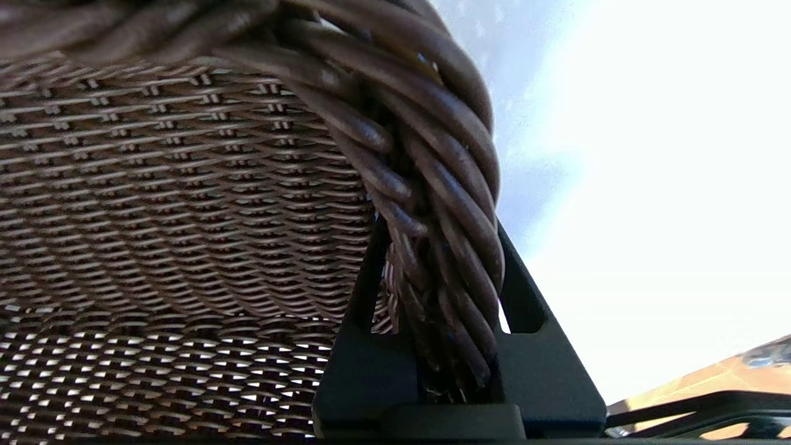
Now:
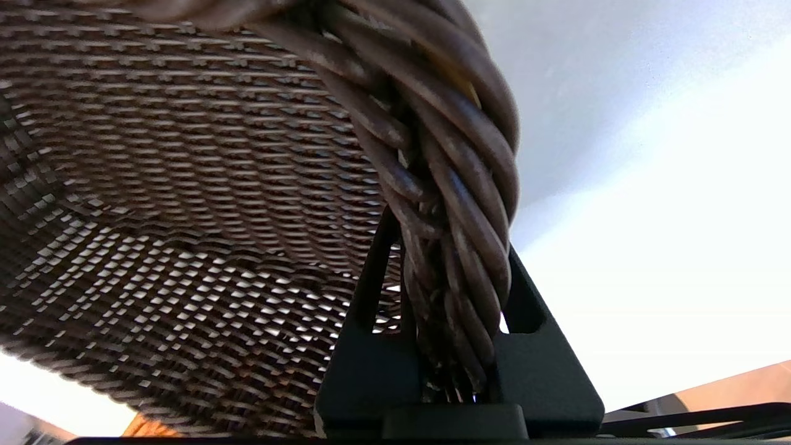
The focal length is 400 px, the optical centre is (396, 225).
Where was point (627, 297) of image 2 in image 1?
[584, 301]
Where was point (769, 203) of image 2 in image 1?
[718, 197]
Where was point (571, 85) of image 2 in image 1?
[531, 74]
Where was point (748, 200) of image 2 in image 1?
[700, 195]
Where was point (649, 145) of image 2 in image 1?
[609, 140]
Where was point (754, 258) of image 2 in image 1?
[703, 253]
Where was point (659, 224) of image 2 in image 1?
[617, 223]
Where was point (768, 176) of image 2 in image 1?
[718, 170]
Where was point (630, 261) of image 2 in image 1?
[587, 264]
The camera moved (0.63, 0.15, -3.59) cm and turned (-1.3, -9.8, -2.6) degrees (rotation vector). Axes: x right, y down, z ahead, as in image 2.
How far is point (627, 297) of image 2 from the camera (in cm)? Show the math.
Same point in image 1: (584, 301)
Lens distortion: small
Corrected for the turn = (584, 301) rotated by (1.3, 9.8, 2.6) degrees = (671, 310)
Shift in x = 671 - 627 = 44 px
Pixels from centre = 671 - 396 = 275 px
Depth = (focal length · move right - pixels from centre · move ahead) / shift = (400 · 0.63 - 275 · (-3.59)) / 44 = (252 - (-987.25)) / 44 = 1239.25 / 44 = 28.2 cm
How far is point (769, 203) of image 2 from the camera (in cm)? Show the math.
Same point in image 1: (718, 197)
Lens distortion: small
Corrected for the turn = (718, 197) rotated by (1.3, 9.8, 2.6) degrees = (852, 201)
Shift in x = 852 - 769 = 83 px
Pixels from centre = 852 - 396 = 456 px
Depth = (focal length · move right - pixels from centre · move ahead) / shift = (400 · 0.63 - 456 · (-3.59)) / 83 = (252 - (-1637.04)) / 83 = 1889.04 / 83 = 22.8 cm
